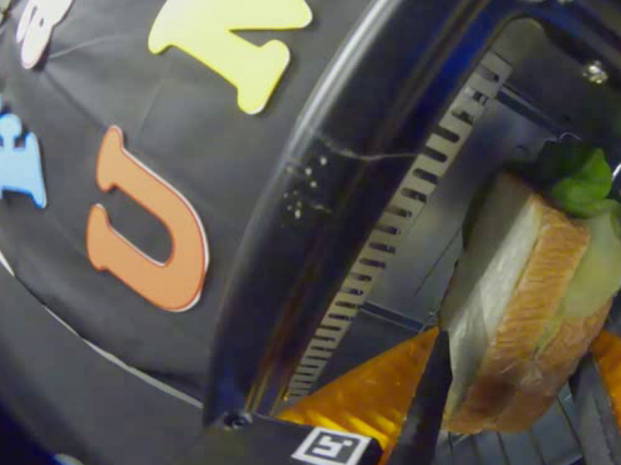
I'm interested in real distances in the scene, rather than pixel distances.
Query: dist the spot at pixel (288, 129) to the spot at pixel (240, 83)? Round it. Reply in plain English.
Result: Around 0.11m, point to point.
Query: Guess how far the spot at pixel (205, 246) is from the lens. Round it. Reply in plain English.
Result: The spot at pixel (205, 246) sits about 0.64m away.
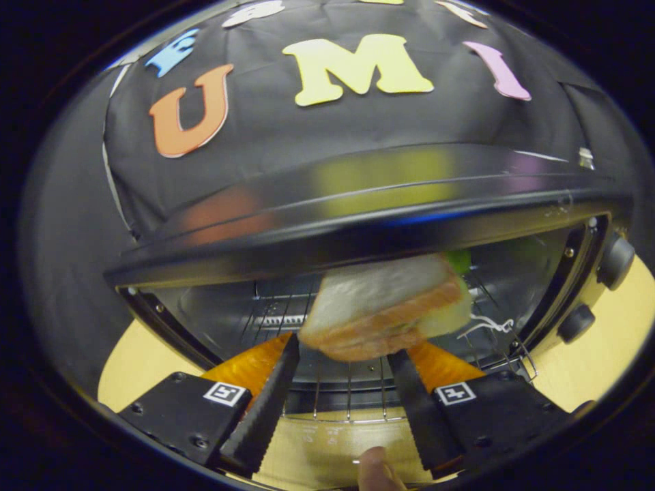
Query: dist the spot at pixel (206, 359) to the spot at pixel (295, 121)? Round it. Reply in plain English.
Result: Around 0.52m, point to point.
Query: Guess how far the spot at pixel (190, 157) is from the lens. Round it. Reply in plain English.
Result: The spot at pixel (190, 157) sits about 0.47m away.
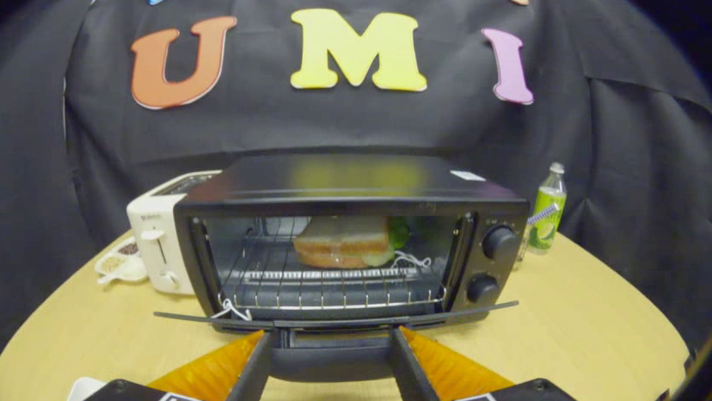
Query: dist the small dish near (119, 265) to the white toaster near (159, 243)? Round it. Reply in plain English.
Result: Around 0.16m, point to point.
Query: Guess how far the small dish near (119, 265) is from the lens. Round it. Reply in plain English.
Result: The small dish near (119, 265) sits about 0.34m away.
